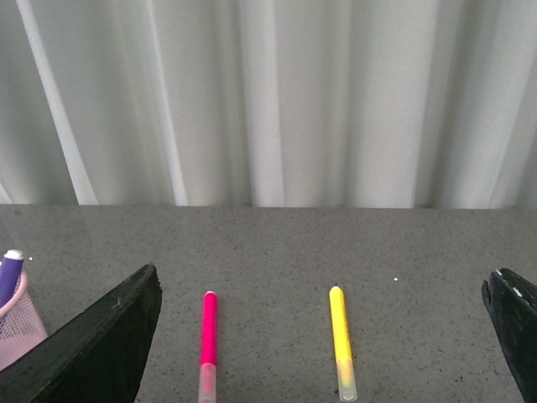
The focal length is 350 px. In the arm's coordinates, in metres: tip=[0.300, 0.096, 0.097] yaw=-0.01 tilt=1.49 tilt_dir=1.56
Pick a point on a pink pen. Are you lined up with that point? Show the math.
Pink pen: pixel (208, 370)
Going straight down, the gripper lands: below the picture
Gap right in the picture ≈ -0.088 m
Gap up in the picture ≈ 0.100 m
Picture right, in the arm's axes = (cos(yaw), sin(yaw)) = (cos(-0.01), sin(-0.01)) = (1.000, -0.010)
Picture up, in the arm's axes = (-sin(yaw), cos(yaw)) = (0.010, 1.000)
Move = gap right * picture right + gap up * picture up = -0.088 * (1.000, -0.010) + 0.100 * (0.010, 1.000) = (-0.087, 0.101) m
Target = tip + move = (0.300, 0.096) + (-0.087, 0.101) = (0.213, 0.197) m
Length of the move = sqrt((-0.087)^2 + 0.101^2) = 0.133 m
Lined up (within 0.02 m)? 0.133 >= 0.02, so no
